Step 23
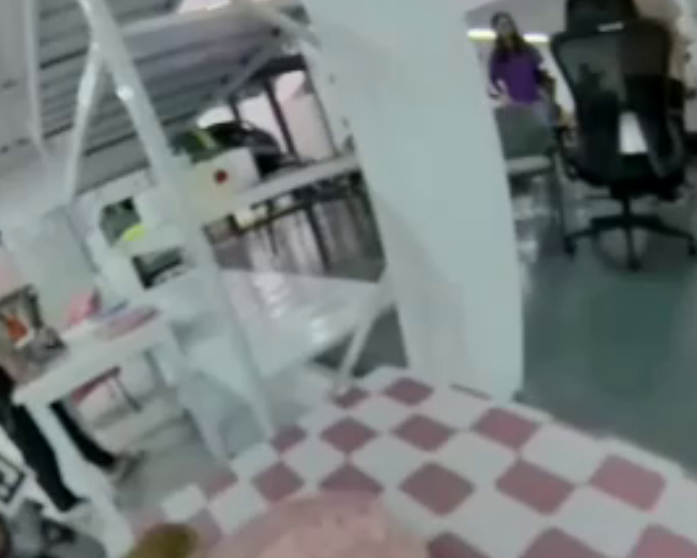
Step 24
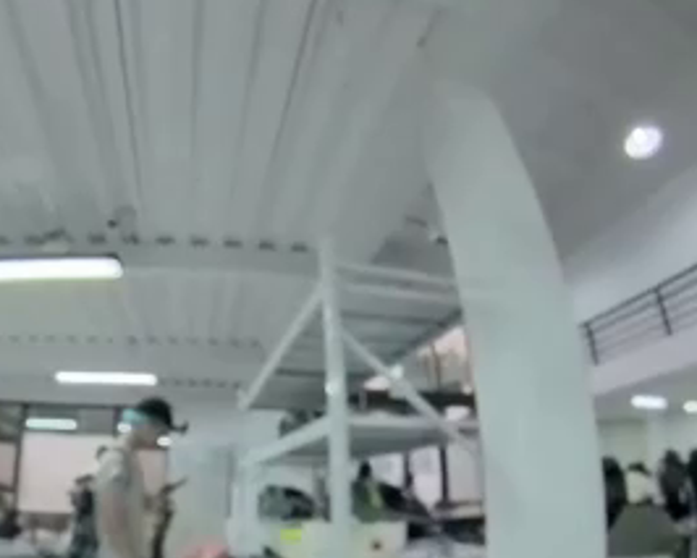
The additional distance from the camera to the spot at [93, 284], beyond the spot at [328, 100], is 0.96 meters.
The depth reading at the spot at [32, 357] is 3.47 meters.
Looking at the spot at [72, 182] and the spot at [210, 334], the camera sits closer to the spot at [72, 182].
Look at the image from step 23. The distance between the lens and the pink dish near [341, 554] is 0.37 meters.
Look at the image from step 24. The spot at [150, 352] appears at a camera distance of 4.09 meters.
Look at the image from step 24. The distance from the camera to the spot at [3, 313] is 2.94 meters.
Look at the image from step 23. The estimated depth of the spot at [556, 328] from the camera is 1.56 meters.
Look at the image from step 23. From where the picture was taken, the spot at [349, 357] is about 1.07 meters away.
